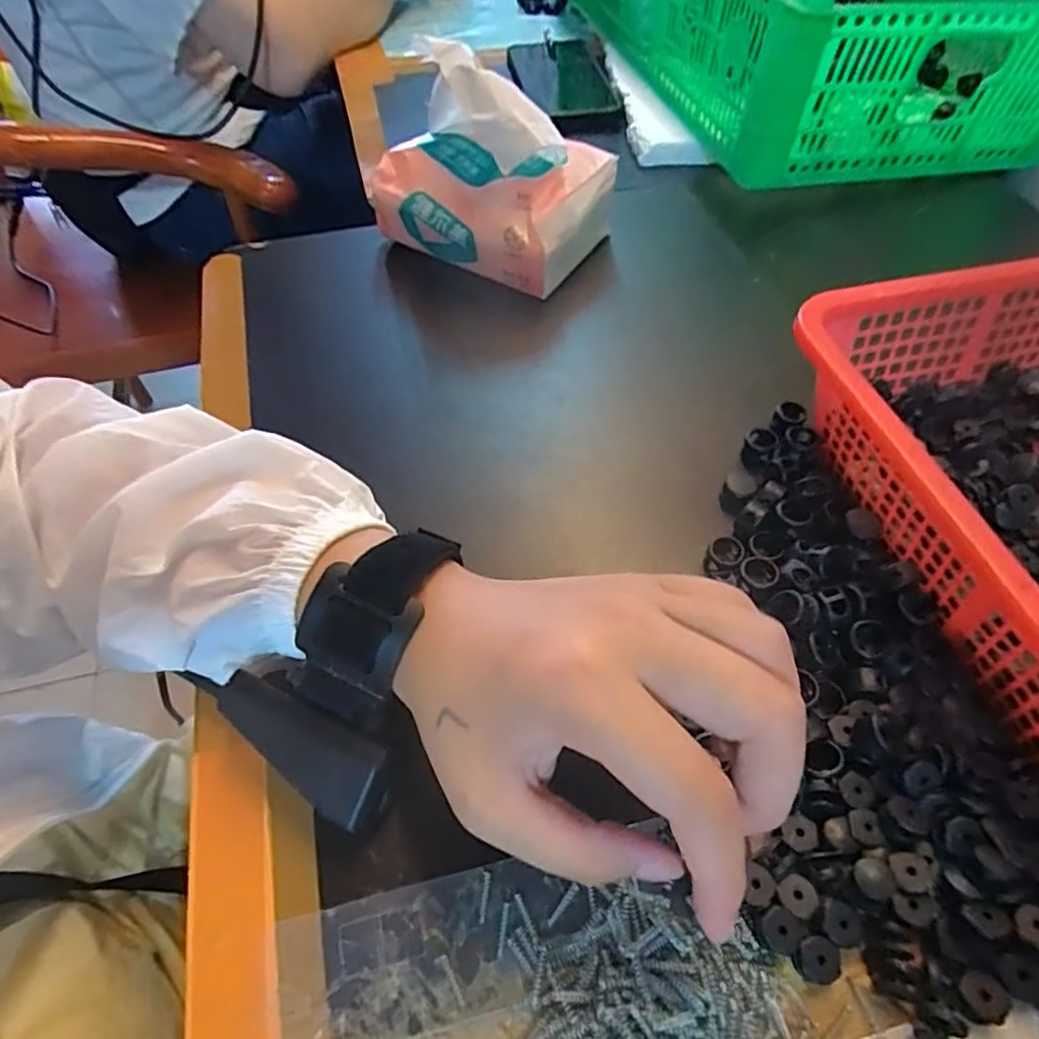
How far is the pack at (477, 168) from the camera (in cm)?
38.7
